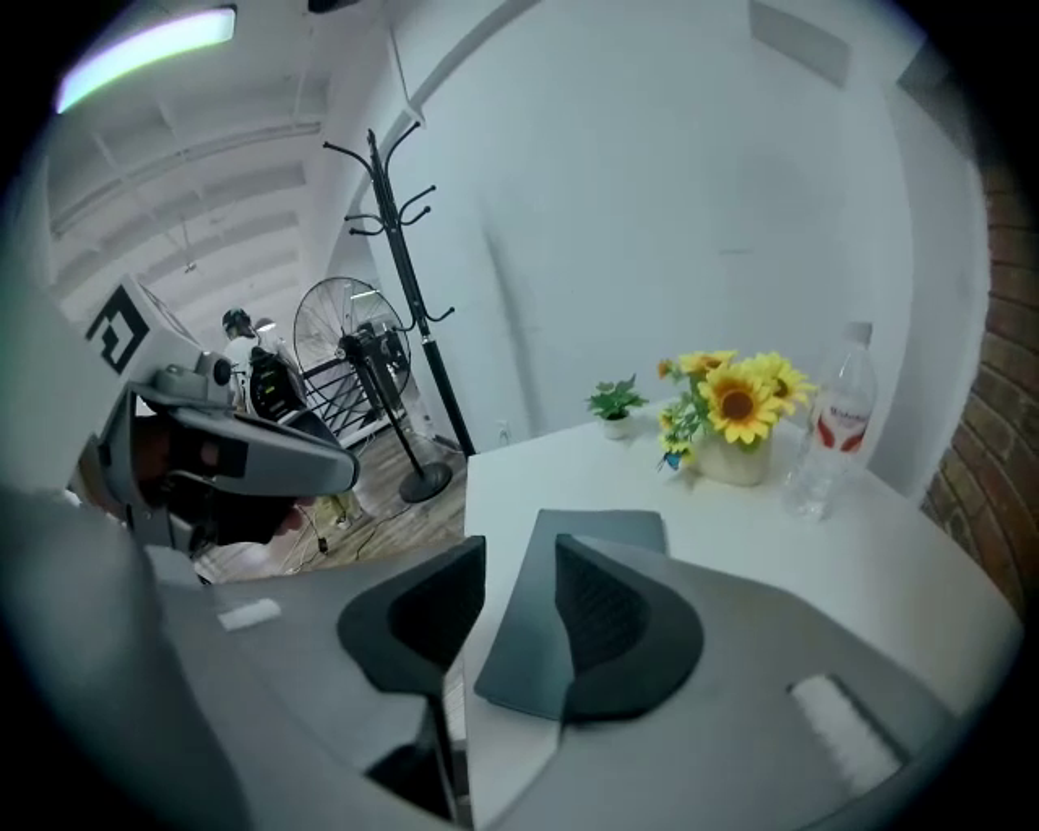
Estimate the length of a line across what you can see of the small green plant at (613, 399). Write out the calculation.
True span: about 8.8 cm
Edge pixels: (588, 408), (636, 392)
Span in the image = sqrt((636 - 588)^2 + (408 - 392)^2) = 51 px
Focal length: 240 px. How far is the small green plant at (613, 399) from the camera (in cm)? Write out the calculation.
Depth = focal length * true span / span in the image = 240 * 8.8 / 51 = 41.4 cm
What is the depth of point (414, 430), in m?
2.564
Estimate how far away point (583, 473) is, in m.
0.376
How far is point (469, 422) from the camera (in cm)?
158.4
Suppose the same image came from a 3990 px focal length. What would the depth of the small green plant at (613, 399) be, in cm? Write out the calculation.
Depth = focal length * true span / span in the image = 3990 * 8.8 / 51 = 688.5 cm
